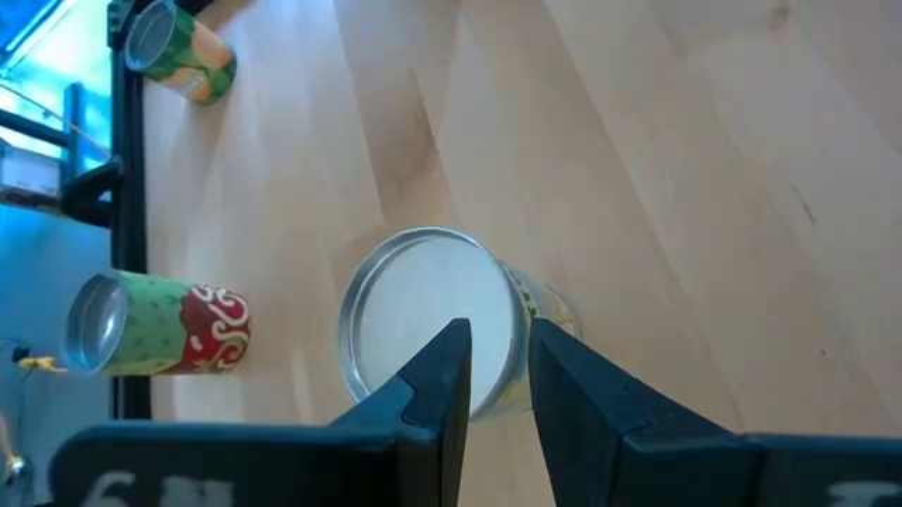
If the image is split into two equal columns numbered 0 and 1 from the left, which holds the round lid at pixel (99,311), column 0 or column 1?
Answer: column 0
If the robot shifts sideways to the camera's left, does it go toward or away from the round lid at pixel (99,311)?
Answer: toward
